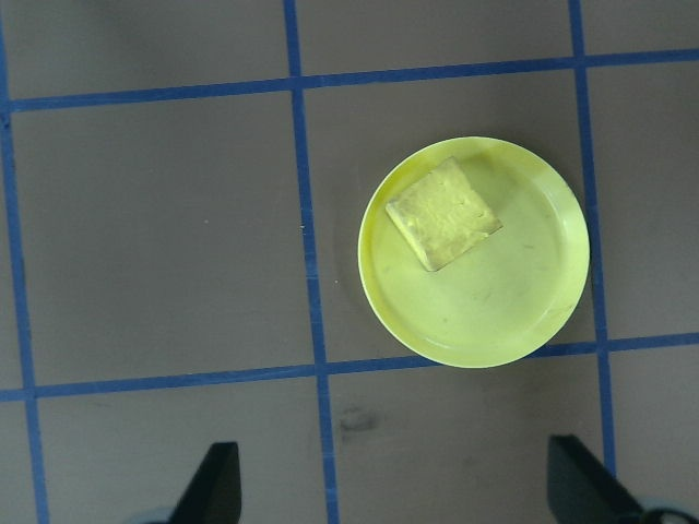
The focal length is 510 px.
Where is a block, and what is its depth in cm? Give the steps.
Location: (443, 213)
Edges: (416, 180), (466, 250)
Size in pixels = √((466 − 416)² + (250 − 180)²) = 86 px
Physical size ≈ 6.0 cm
Distance from the camera = focal length × physical size ÷ size in pixels = 510 × 6.0 ÷ 86 = 35.6 cm
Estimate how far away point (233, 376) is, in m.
0.42
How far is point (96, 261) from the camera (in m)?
0.41
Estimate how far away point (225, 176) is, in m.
0.41
